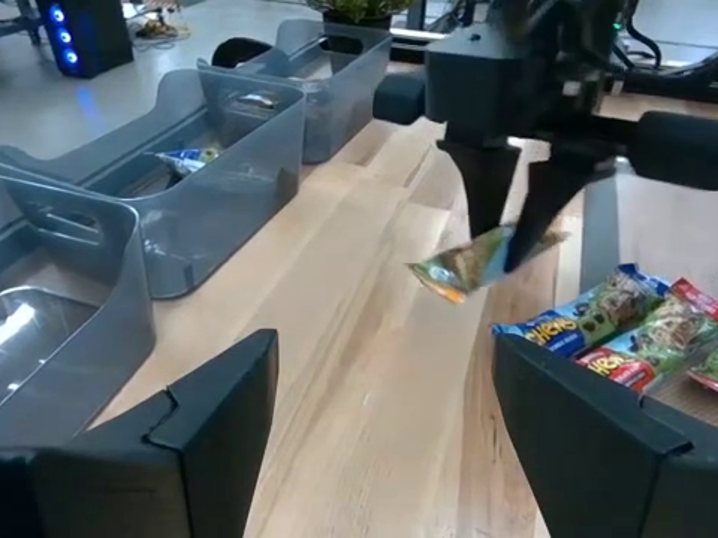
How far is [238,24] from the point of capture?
3583 millimetres

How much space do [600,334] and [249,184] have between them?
24.6 cm

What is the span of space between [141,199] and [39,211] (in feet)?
0.253

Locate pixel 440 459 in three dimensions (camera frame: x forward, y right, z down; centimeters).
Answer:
(23.3, 3.9, 9.2)

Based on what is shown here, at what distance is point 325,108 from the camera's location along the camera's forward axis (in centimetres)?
43.1

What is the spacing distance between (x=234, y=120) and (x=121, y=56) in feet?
9.265

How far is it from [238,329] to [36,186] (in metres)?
0.138

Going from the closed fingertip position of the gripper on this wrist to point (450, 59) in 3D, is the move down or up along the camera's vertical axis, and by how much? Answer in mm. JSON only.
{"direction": "up", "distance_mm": 110}

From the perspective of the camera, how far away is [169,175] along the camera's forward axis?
1.370 ft

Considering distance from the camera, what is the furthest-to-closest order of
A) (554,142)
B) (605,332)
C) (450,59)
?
1. (605,332)
2. (554,142)
3. (450,59)

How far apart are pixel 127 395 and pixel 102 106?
265.1 cm

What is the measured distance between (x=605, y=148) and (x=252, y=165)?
0.716ft

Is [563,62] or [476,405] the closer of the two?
[563,62]

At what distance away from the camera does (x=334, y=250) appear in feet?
1.185

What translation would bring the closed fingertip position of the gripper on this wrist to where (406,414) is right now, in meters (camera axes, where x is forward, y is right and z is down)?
(0.143, 0.016, 0.056)

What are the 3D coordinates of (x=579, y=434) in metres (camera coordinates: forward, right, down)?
(0.074, 0.034, 0.025)

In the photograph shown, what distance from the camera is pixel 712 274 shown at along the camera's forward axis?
1.143ft

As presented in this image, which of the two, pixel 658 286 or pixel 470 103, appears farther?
pixel 658 286

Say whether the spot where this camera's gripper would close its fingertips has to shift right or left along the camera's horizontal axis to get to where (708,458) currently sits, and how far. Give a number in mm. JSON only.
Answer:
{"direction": "right", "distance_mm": 33}

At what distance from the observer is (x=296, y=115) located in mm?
369

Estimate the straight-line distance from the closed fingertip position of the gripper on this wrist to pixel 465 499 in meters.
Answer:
0.143

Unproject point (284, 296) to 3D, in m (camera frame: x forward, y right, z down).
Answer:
(0.320, -0.049, 0.018)

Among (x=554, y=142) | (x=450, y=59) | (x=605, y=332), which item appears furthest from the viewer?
(x=605, y=332)

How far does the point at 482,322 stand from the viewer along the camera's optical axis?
0.306 m

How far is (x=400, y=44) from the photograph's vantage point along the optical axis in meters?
0.739

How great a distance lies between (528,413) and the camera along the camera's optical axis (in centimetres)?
9.0
